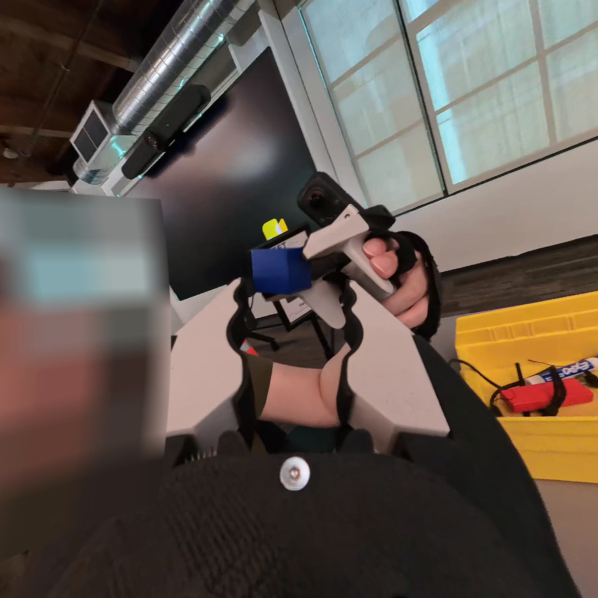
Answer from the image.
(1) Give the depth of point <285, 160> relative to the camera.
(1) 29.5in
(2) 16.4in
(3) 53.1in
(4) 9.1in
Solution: 3
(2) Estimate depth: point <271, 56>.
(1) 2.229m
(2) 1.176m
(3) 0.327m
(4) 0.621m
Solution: 2
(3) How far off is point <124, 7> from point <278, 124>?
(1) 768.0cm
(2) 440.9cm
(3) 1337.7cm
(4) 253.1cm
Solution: 4
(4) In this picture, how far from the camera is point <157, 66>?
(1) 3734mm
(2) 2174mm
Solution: 2
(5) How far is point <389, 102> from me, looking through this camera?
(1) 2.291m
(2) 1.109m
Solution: 1
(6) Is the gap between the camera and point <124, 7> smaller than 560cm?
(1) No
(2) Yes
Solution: 2
